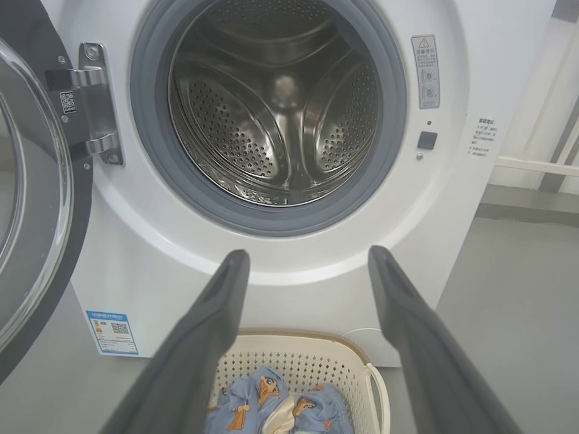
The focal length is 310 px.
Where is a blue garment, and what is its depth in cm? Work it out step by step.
Location: (321, 409)
Edge pixels: (295, 408), (346, 408)
Size in the image = 346 - 295 = 51 px
Real size: about 8.4 cm
Distance = focal length * real size / size in the image = 310 * 8.4 / 51 = 51.1 cm
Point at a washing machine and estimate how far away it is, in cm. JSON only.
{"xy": [170, 124], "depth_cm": 39.2}
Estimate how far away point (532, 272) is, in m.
1.022
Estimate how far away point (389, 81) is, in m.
0.363
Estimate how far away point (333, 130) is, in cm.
74.1
